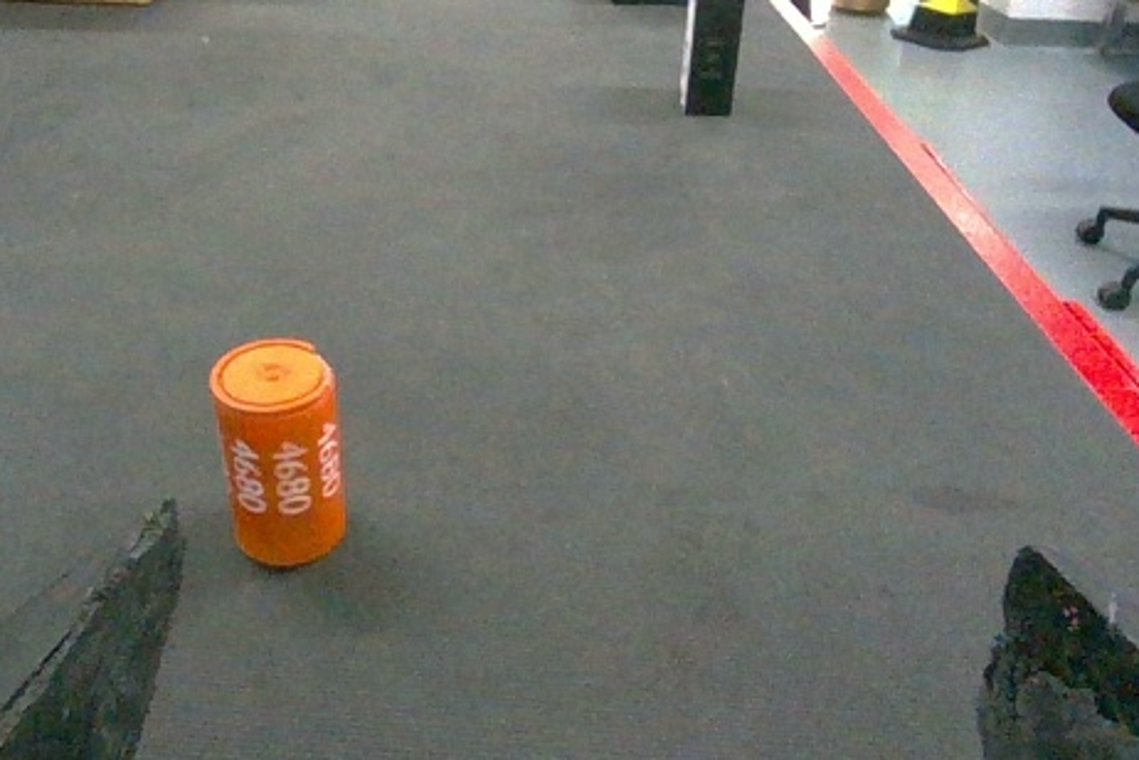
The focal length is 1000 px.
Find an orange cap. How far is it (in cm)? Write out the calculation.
Location: (277, 452)
Edges: (265, 338), (304, 564)
Size in pixels = sqrt((304 - 265)^2 + (564 - 338)^2) = 229 px
Actual size: about 9.1 cm
Distance from the camera = focal length * actual size / size in pixels = 1000 * 9.1 / 229 = 39.7 cm
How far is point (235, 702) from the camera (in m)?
0.34
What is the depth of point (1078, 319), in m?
0.59
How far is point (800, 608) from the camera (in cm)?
38.3
